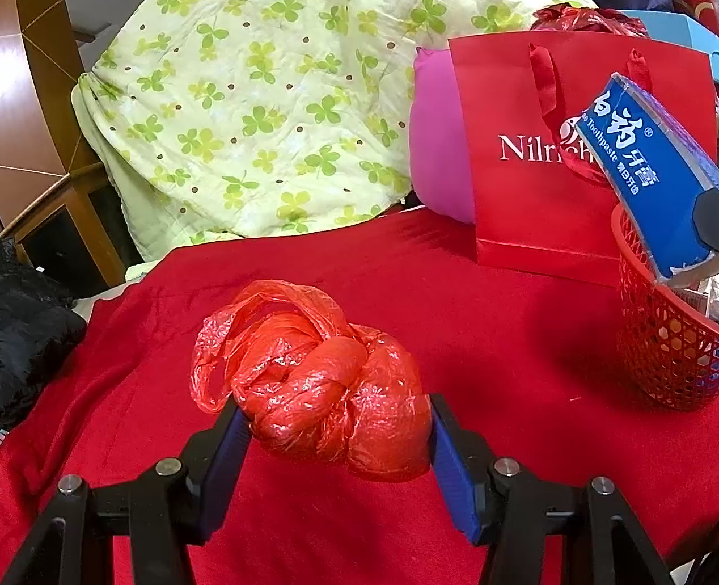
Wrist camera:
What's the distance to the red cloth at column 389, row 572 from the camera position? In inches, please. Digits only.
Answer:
7.9
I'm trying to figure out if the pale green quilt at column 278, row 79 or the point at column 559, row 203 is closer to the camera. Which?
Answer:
point at column 559, row 203
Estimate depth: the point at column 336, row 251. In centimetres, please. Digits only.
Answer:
69.5
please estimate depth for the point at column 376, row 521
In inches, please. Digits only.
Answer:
9.5
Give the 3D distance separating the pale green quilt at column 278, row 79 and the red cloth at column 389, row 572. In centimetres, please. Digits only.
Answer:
111.2
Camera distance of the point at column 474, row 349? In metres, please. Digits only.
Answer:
0.373
